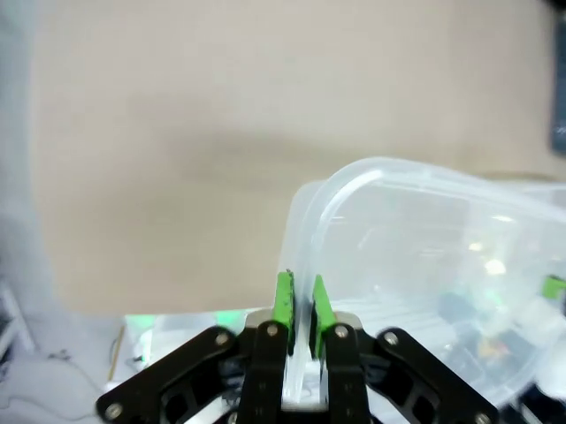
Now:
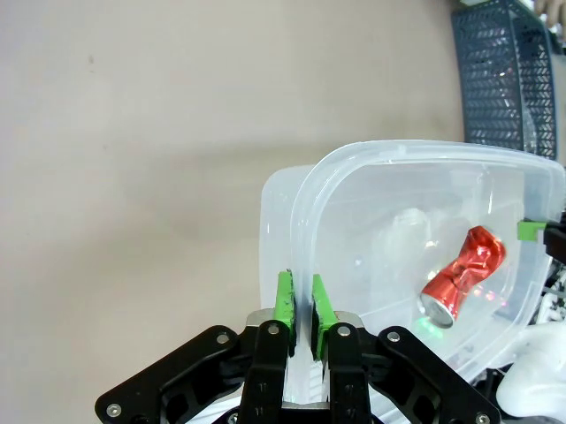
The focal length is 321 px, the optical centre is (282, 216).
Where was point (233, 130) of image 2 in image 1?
[386, 68]
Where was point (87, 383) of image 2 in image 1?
[209, 262]
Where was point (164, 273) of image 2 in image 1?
[312, 170]
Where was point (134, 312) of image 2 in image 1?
[277, 199]
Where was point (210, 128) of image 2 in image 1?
[369, 62]
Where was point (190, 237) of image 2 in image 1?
[339, 144]
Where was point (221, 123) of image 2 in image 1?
[378, 60]
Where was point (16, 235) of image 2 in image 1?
[186, 112]
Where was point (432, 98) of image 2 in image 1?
[530, 84]
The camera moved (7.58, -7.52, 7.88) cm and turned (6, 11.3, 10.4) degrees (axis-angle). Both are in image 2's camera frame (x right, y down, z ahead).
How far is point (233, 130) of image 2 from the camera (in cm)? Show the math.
In image 1: (386, 68)
Lens distortion: too large to triangulate
Estimated depth ≈ 32.6 cm
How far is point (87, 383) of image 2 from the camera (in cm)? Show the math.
In image 1: (209, 262)
Lens distortion: too large to triangulate
Estimated depth ≈ 29.6 cm
